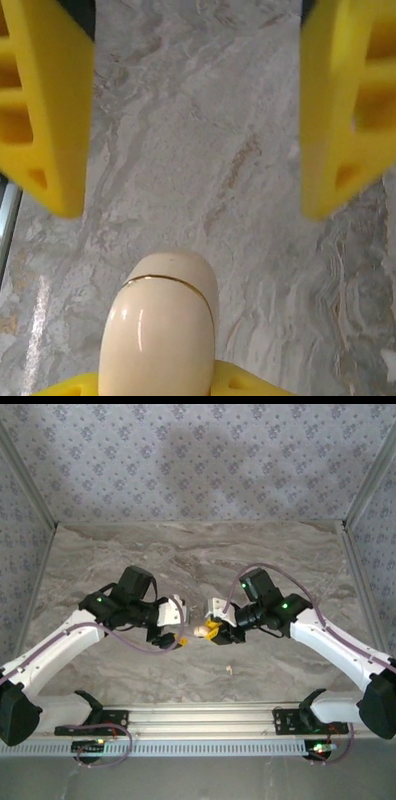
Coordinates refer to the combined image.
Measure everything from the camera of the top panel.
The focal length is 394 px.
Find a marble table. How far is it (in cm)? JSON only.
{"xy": [246, 151], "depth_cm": 37.3}
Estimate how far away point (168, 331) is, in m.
0.07
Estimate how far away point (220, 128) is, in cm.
38.9
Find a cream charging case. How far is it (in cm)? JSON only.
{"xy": [158, 363], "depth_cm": 7.0}
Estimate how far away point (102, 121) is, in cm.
40.1
